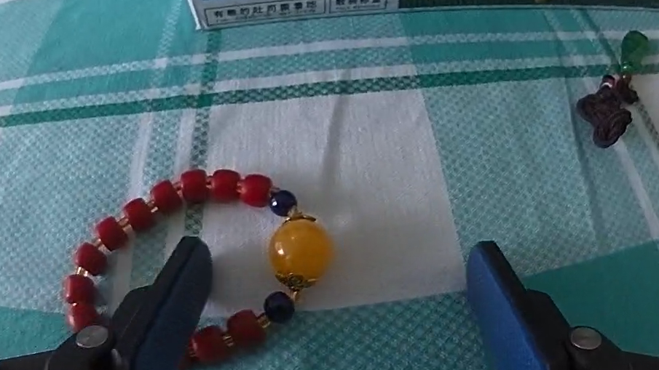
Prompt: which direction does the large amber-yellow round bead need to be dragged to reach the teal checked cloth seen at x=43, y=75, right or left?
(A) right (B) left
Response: B

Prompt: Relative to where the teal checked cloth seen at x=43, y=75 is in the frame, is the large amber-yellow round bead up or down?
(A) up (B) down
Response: B

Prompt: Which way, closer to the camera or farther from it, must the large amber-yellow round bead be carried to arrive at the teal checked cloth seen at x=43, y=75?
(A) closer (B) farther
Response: B

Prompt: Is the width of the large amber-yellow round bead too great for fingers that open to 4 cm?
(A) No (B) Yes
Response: A

